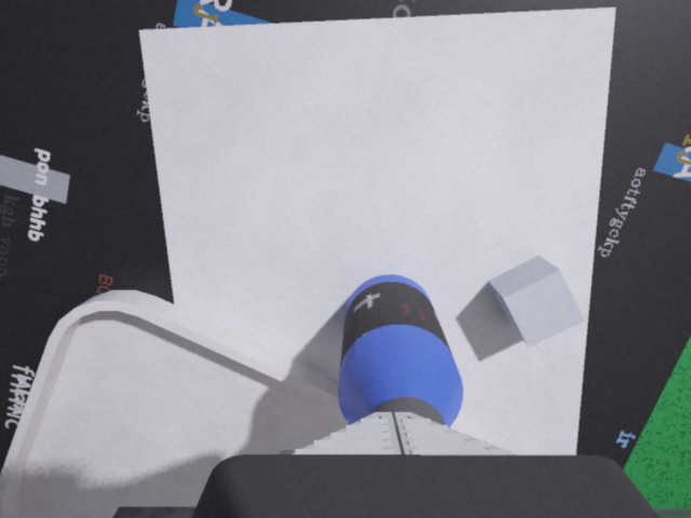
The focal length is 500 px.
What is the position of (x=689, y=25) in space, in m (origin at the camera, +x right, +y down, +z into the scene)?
(0.178, -0.121, 0.257)

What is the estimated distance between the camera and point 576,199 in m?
0.281

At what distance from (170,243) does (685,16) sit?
305mm

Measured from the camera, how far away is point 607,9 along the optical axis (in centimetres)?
25.7

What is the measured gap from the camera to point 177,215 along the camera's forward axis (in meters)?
0.292

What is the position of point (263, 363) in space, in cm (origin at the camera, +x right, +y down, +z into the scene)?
(-4.8, 6.1, 29.1)

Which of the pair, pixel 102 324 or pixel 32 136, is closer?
pixel 32 136

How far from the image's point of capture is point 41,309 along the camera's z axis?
1.017ft

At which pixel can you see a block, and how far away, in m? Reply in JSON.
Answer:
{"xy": [537, 300], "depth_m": 0.263}

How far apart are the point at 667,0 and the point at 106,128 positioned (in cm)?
30.7

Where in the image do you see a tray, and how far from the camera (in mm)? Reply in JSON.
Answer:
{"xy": [152, 409], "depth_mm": 321}

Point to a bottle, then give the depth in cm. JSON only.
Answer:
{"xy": [396, 355], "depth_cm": 19.9}

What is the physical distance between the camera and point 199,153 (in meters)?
0.282

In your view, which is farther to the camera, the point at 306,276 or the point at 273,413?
the point at 273,413

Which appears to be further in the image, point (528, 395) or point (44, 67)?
point (528, 395)

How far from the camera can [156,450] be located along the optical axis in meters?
0.328

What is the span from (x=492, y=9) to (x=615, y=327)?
196 millimetres

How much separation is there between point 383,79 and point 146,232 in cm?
16.3

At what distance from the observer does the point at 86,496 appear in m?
0.340

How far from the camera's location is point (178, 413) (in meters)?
0.321
